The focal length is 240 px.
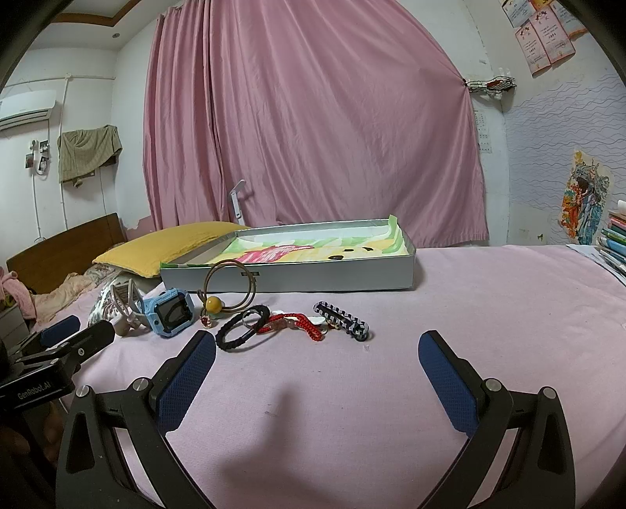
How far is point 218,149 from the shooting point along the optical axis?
1.39m

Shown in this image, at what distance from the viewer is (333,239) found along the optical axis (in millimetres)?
462

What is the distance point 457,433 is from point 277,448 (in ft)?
0.32

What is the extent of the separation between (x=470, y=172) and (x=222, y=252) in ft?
4.39

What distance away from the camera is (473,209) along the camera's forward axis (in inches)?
45.44

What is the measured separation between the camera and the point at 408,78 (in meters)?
0.96

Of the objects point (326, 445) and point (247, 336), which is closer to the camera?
point (326, 445)

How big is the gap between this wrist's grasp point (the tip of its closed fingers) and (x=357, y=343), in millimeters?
65

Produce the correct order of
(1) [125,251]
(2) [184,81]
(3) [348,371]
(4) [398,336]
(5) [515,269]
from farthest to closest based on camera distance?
(2) [184,81] > (1) [125,251] > (5) [515,269] > (4) [398,336] > (3) [348,371]

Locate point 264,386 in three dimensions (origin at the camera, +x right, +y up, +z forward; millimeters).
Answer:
(-34, -82, 146)

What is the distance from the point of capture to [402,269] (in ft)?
0.76

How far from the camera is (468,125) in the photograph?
0.99 m

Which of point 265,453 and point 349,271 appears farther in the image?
point 349,271

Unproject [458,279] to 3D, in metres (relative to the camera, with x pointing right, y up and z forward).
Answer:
(0.171, -0.018, 0.250)

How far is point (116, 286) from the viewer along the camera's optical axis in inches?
7.81

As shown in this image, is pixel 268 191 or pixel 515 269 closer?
pixel 515 269

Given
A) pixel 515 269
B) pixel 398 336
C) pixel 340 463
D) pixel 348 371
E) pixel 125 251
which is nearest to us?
pixel 340 463

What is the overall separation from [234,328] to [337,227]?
0.32 meters

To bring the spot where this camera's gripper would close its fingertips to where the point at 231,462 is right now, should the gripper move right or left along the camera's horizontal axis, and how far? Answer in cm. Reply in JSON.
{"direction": "left", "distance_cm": 4.5}

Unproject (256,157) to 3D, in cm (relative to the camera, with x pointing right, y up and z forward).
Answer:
(-37.3, 67.9, 139.7)

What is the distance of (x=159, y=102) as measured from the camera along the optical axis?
1294mm

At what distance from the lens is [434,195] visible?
1202 millimetres

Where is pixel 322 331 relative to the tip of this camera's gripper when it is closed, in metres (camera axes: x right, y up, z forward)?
(0.006, -0.021, 0.069)

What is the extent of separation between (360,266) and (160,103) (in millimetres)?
2102

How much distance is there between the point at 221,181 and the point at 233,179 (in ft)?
0.30

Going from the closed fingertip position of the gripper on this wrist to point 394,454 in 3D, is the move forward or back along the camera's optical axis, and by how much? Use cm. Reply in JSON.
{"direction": "back", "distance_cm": 4.2}

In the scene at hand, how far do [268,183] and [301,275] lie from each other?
4.340ft
